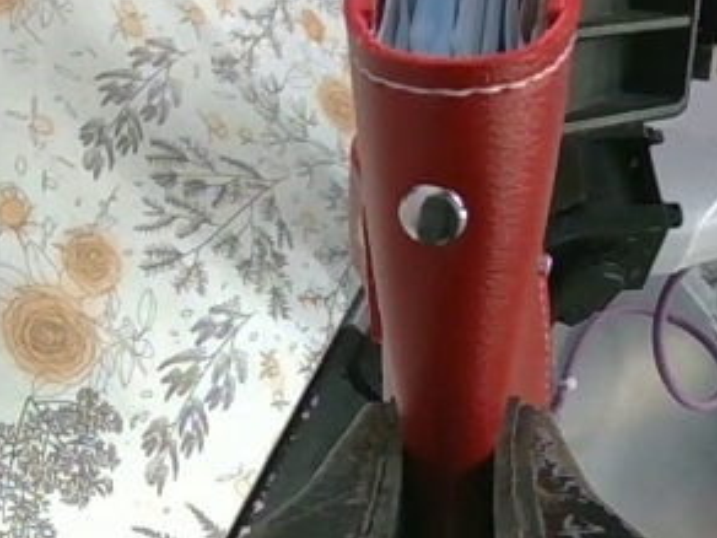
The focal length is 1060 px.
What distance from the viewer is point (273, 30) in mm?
617

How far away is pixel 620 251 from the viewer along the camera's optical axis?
50.3cm

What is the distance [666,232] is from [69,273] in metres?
0.27

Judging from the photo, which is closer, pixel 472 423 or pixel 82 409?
pixel 472 423

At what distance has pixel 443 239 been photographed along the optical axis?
106 millimetres

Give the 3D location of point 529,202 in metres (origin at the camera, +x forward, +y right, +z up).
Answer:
(0.108, 0.018, 0.007)

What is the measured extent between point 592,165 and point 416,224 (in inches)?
16.57

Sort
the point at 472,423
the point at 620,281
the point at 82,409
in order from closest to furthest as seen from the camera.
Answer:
the point at 472,423
the point at 82,409
the point at 620,281

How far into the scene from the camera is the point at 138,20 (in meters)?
0.54

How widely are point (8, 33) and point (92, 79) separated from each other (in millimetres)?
41

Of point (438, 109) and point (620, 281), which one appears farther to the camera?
point (620, 281)

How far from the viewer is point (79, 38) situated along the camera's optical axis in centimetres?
50.9

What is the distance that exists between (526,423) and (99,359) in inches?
13.36

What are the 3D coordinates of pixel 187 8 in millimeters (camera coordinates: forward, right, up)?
(572, -88, 137)

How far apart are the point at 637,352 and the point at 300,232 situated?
1.025ft

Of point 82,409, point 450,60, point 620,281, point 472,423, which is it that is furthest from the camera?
point 620,281

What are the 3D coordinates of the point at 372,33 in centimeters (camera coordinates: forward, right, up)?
(10.3, 0.2, 2.3)

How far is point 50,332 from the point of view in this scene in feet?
1.42

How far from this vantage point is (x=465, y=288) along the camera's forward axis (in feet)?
0.36

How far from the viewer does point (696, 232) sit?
1.644ft

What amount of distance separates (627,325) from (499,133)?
2.256ft

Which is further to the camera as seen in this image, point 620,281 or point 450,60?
point 620,281

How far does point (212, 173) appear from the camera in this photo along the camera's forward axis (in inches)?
20.99
